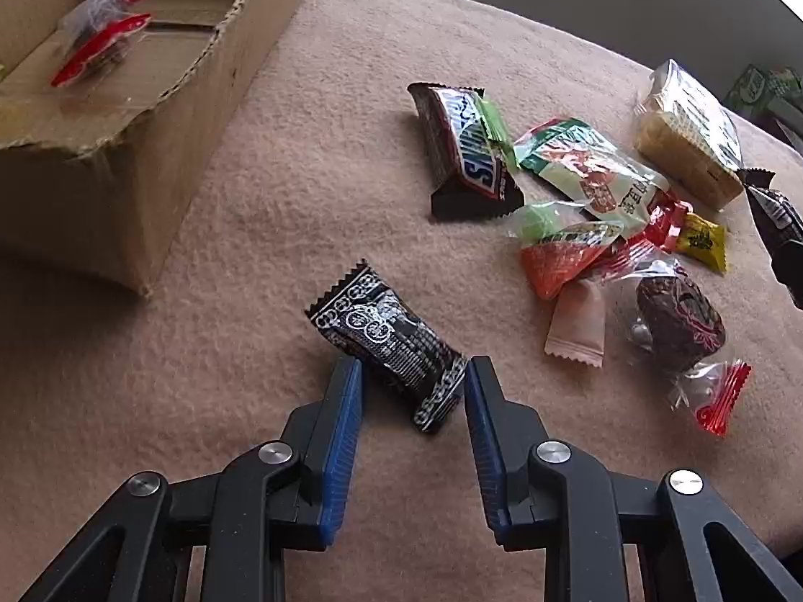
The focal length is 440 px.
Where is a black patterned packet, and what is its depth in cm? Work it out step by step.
Position in the image: (389, 335)
Edges: (331, 286), (455, 406)
Size in pixels = sqrt((455 - 331)^2 + (406 - 286)^2) = 173 px
Actual size ≈ 4.9 cm
Depth = focal length * actual size / size in pixels = 440 * 4.9 / 173 = 12.5 cm
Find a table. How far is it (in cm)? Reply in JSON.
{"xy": [62, 396], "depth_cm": 9.2}
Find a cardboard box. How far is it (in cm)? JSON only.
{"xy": [83, 180], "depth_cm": 7.5}
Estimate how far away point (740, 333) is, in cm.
18.3
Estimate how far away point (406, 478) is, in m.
0.109
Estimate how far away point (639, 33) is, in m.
0.721
